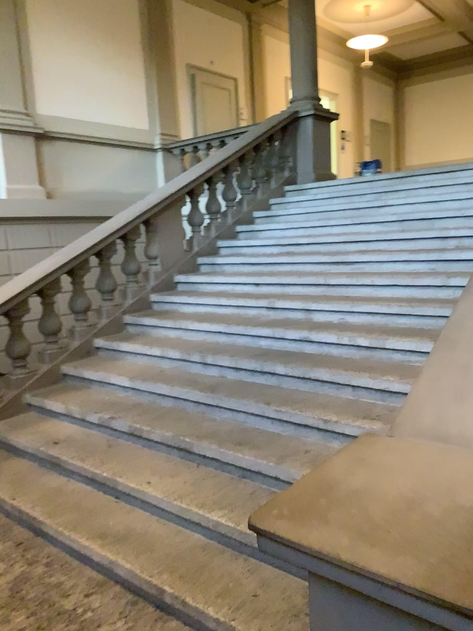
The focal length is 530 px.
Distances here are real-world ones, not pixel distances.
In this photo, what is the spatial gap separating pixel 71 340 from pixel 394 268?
8.77ft

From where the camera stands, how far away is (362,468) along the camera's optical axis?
1.30 meters

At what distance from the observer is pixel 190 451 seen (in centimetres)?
297

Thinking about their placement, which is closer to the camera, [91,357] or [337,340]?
[337,340]

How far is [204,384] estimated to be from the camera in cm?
349

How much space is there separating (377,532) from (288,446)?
5.60ft

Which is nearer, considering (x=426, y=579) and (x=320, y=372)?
(x=426, y=579)

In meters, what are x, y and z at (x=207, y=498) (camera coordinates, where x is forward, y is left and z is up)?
(2.57, 0.14, -0.92)

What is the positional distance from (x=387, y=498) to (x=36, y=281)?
3609 millimetres

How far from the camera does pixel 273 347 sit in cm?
357

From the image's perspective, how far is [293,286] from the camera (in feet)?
14.2

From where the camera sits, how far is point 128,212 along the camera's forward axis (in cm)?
489

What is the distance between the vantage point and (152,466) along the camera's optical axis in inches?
116

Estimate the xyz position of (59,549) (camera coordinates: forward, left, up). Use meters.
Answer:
(2.68, 0.90, -1.23)

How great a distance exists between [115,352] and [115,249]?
3.37 ft

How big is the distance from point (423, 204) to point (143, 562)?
375cm

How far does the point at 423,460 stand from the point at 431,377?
15.1 inches

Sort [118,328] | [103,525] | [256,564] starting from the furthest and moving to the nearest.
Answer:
[118,328] → [103,525] → [256,564]

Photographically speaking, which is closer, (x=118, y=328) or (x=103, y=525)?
(x=103, y=525)

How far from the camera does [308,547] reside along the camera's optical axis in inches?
40.4

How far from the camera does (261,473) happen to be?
2.60m

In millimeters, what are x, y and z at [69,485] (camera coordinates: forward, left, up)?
(3070, 972, -1033)

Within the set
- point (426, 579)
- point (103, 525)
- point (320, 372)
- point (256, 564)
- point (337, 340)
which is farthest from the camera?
point (337, 340)
